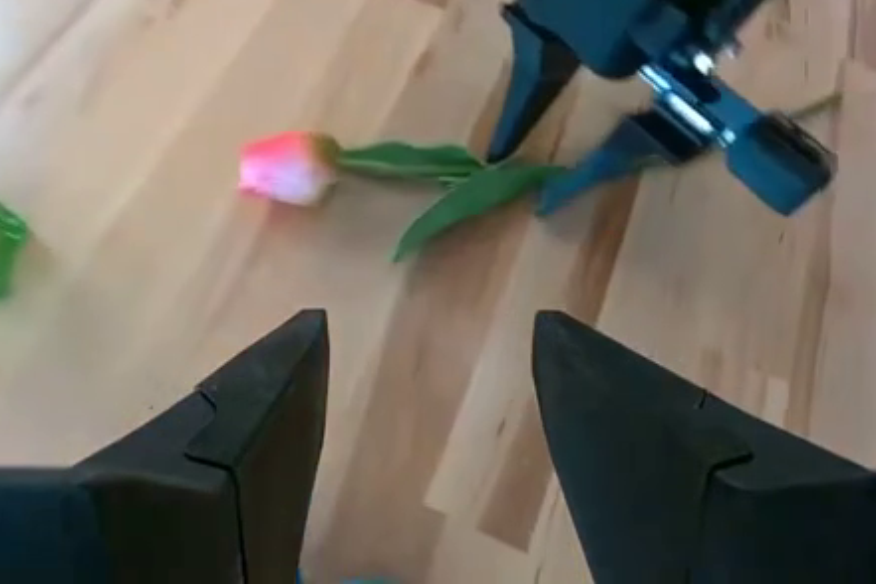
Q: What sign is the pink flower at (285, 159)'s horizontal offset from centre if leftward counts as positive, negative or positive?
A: positive
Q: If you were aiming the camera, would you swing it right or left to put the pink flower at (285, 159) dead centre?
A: left
